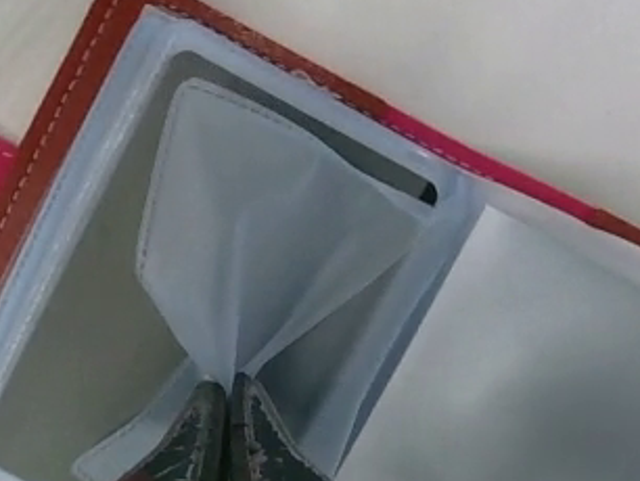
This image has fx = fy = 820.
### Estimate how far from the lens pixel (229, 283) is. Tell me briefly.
Pixel (229, 283) is at a depth of 0.150 m.

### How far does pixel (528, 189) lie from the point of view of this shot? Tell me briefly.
Measured from the camera, pixel (528, 189) is 0.164 m away.

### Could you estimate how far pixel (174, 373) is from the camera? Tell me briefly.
The range from the camera to pixel (174, 373) is 0.157 m.

